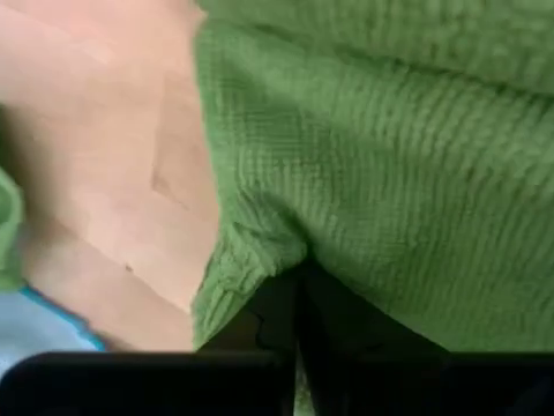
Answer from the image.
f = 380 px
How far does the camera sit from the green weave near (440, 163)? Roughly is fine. 9 centimeters
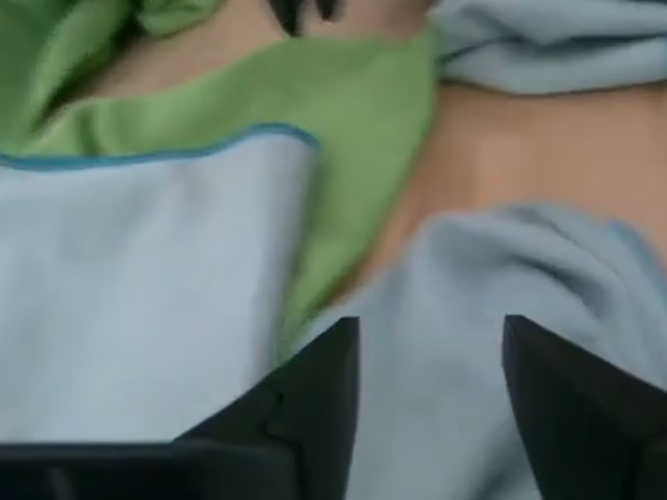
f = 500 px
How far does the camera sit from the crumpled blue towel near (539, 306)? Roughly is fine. 13 centimeters
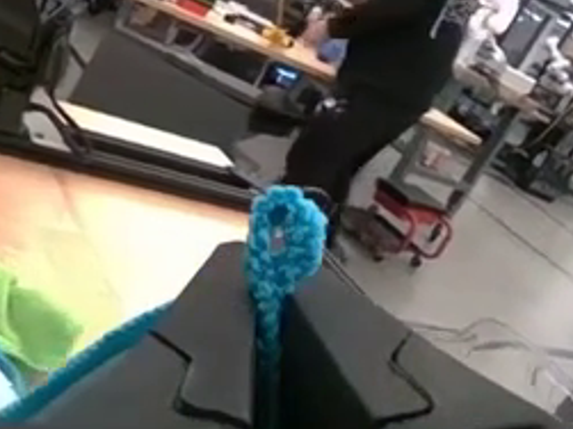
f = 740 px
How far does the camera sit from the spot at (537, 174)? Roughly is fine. 568 centimeters
